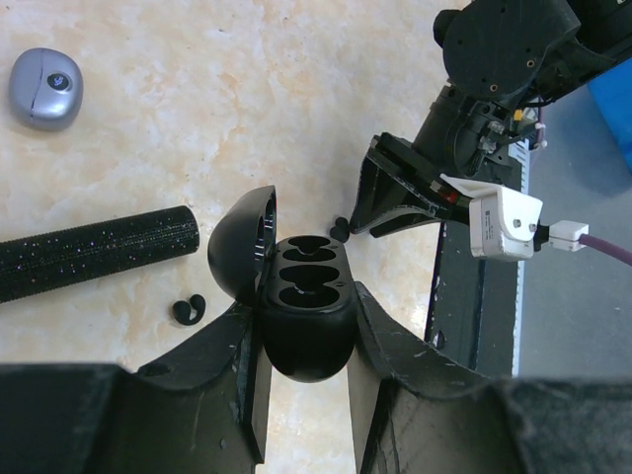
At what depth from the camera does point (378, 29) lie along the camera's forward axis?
1.767 feet

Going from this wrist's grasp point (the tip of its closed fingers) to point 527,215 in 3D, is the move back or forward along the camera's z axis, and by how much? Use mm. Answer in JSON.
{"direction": "forward", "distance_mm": 136}

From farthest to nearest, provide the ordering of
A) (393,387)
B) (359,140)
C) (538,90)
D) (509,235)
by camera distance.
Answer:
(359,140) → (538,90) → (509,235) → (393,387)

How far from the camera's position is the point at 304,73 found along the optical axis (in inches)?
18.24

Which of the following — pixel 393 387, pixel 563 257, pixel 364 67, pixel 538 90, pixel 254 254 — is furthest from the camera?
pixel 563 257

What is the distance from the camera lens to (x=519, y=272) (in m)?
0.528

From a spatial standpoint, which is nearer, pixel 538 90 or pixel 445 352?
pixel 538 90

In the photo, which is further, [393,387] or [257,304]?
[257,304]

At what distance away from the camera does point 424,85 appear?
1.799 ft

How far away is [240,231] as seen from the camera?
0.374 feet

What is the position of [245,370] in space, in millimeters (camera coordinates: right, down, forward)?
(-14, 26, 83)

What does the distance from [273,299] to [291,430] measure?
0.290 m

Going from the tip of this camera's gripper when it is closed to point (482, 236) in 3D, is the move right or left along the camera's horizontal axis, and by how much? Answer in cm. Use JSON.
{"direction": "right", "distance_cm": 11.4}

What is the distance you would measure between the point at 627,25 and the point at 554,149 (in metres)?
0.394

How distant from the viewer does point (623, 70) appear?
0.677m

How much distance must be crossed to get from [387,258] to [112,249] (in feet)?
0.873

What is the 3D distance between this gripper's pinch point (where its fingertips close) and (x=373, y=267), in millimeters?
295

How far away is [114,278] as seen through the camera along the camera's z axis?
32.3cm

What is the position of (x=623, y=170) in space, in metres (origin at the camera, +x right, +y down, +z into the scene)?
(0.509, -0.110, 0.709)

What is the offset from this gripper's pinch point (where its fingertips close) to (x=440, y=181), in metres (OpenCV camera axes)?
(0.095, -0.061, 0.169)

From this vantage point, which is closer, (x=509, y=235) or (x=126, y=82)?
(x=509, y=235)

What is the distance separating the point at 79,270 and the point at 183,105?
181mm

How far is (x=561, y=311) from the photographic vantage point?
0.544 meters

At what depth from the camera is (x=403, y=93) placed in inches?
20.74

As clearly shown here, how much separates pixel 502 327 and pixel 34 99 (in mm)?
501

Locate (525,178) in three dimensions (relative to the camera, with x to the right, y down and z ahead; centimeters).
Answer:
(28.6, -8.0, 58.5)

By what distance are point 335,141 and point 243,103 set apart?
10.4cm
